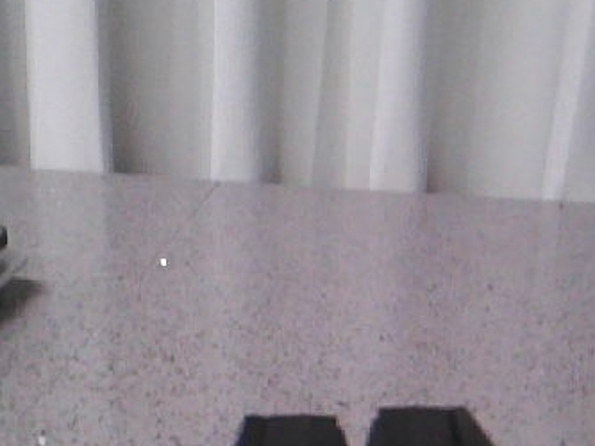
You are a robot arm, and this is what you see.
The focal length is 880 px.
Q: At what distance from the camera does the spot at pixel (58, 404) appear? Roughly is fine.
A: 14 inches
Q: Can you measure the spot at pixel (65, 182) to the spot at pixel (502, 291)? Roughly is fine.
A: 15 inches
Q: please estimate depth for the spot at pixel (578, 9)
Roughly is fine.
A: 27 inches
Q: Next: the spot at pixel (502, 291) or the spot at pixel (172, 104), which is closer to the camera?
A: the spot at pixel (502, 291)
